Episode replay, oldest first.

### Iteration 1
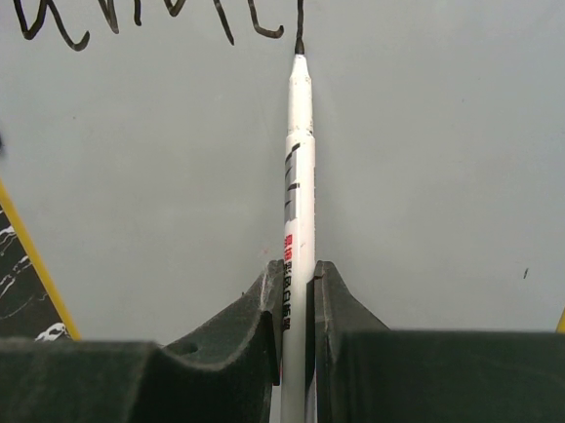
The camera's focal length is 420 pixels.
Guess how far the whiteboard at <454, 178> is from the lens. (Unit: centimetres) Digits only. 16.2
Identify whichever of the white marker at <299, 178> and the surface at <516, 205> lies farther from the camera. surface at <516, 205>

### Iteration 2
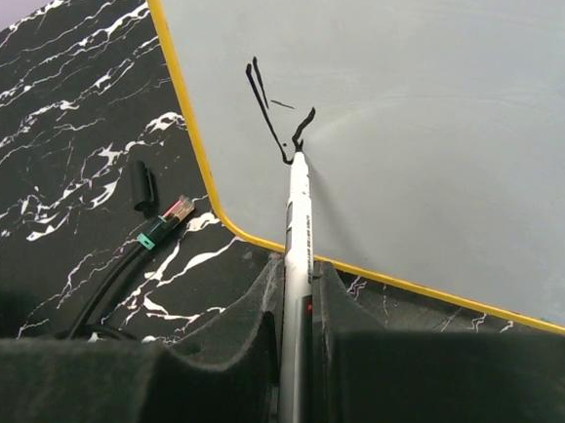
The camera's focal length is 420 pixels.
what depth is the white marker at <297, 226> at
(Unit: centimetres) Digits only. 15.8
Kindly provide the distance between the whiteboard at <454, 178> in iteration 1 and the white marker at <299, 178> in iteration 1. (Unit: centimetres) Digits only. 6.8
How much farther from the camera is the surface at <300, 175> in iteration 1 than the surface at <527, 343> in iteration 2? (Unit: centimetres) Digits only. 10.5
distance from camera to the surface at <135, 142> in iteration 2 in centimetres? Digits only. 35.8
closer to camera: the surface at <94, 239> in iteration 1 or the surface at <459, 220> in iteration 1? surface at <459, 220> in iteration 1
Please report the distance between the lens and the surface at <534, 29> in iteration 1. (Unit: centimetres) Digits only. 12.9
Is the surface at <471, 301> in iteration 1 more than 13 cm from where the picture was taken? yep
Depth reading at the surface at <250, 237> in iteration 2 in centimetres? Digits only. 27.3
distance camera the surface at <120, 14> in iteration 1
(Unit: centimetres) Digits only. 15.7
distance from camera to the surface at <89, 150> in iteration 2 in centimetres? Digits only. 36.6
